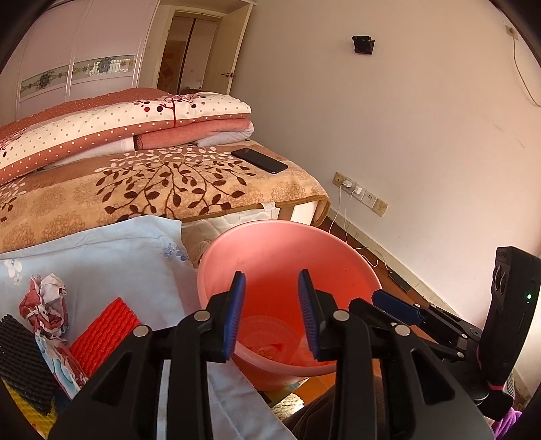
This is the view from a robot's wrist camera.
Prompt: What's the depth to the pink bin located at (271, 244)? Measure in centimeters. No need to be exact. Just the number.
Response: 32

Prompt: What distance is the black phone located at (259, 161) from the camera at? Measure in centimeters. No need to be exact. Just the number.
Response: 53

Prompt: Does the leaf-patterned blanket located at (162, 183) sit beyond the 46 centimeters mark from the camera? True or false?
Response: False.

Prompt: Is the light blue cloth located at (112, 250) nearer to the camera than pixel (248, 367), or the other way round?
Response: pixel (248, 367)

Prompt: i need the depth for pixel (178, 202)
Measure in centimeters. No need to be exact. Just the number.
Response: 36

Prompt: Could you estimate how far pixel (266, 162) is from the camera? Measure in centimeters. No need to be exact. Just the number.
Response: 54

